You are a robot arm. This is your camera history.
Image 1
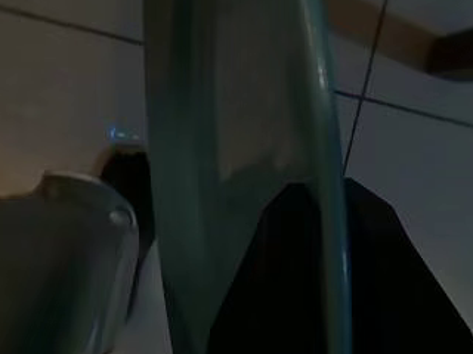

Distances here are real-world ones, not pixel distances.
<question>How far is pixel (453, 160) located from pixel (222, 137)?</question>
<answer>around 0.626 meters</answer>
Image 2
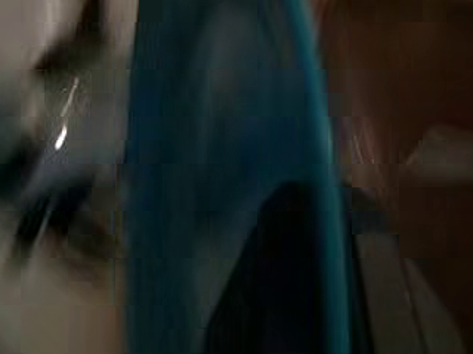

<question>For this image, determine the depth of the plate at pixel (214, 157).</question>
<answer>around 0.148 meters</answer>
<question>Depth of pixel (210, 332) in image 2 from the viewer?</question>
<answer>around 0.077 meters</answer>
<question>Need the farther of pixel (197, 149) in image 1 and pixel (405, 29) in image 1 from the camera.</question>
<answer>pixel (405, 29) in image 1</answer>
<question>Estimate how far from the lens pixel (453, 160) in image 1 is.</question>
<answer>around 0.728 meters</answer>
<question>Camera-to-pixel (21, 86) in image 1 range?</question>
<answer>around 0.653 meters</answer>
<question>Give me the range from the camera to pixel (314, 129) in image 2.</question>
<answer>around 0.079 meters</answer>
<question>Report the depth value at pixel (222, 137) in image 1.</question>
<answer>around 0.163 meters</answer>
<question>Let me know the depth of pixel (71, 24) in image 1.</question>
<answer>around 0.649 meters</answer>
